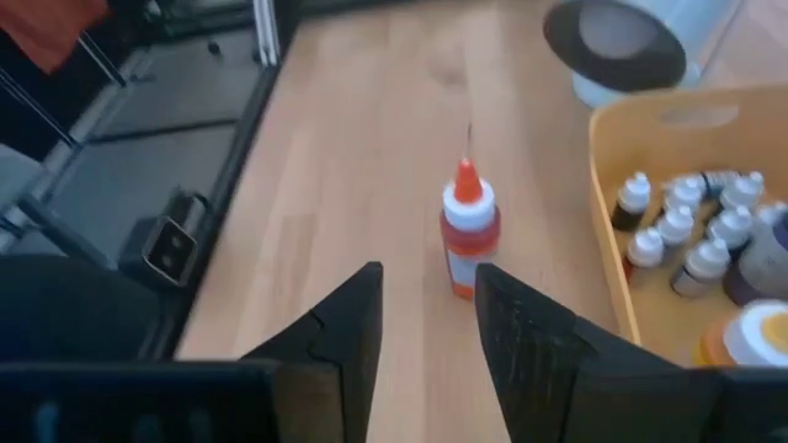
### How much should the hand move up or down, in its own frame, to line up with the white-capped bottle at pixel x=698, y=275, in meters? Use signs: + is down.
0.052

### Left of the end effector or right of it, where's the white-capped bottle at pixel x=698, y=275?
right

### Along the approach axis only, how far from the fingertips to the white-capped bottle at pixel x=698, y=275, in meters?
0.107

